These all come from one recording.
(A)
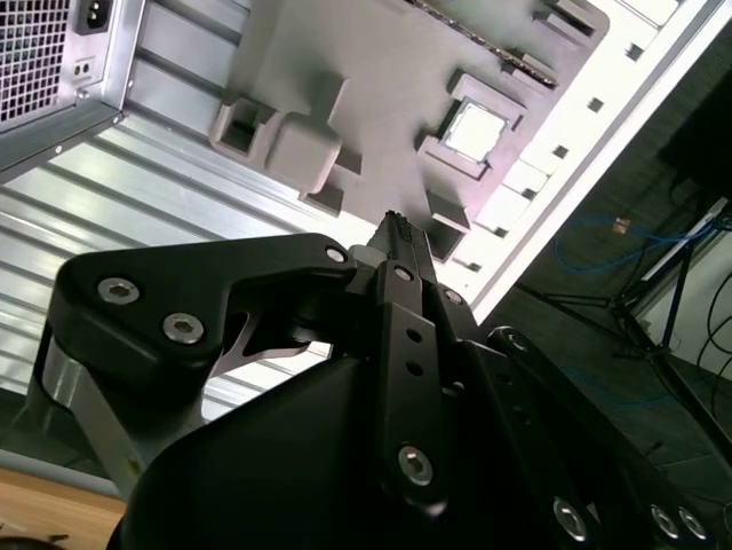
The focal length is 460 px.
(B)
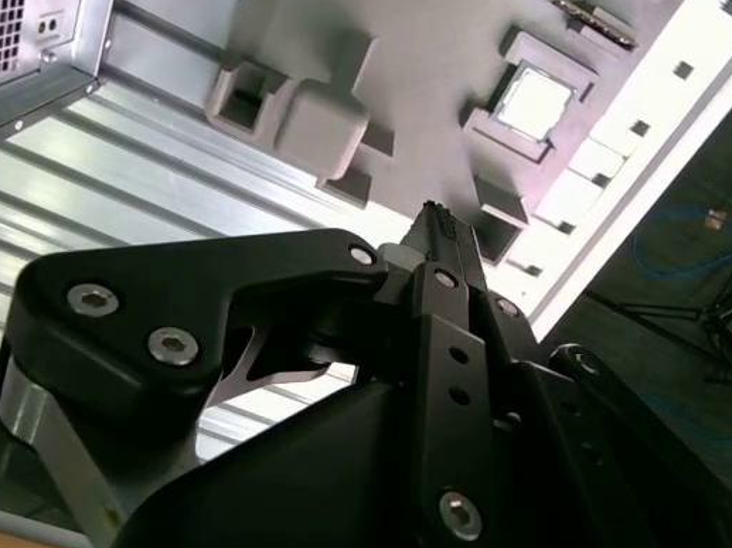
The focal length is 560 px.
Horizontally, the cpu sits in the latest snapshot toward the right.
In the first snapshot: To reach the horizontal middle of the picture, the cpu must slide left.
